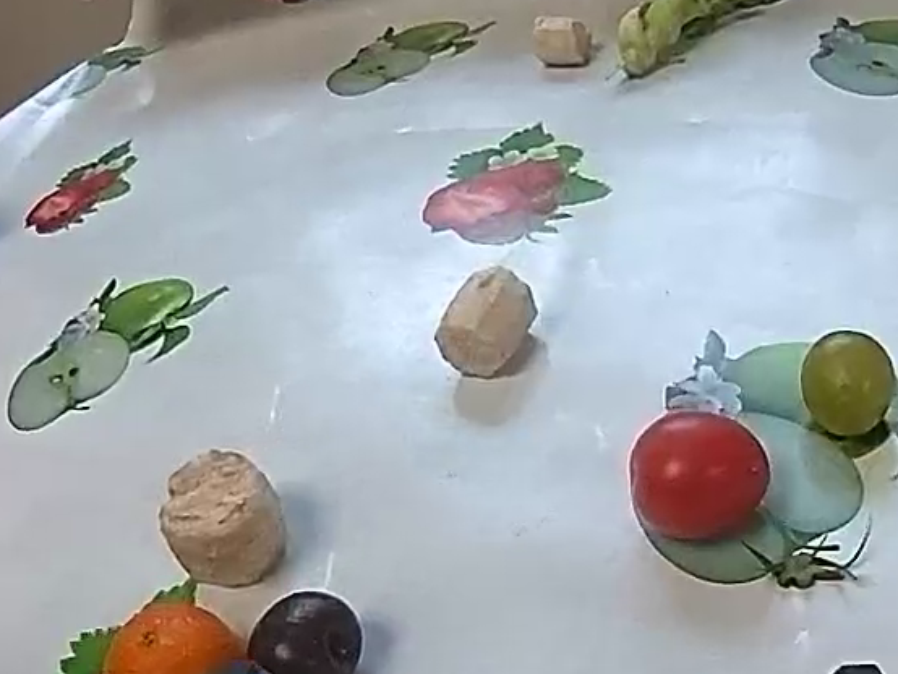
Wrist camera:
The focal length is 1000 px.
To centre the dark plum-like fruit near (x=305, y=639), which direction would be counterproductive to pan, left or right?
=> Right.
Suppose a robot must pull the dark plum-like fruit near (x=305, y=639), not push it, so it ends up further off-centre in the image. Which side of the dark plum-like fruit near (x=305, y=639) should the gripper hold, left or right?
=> Left.
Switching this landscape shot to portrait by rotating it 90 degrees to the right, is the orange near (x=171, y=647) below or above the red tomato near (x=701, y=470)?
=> Above.
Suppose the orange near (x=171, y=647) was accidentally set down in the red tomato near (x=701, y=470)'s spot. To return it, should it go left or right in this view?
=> Left.
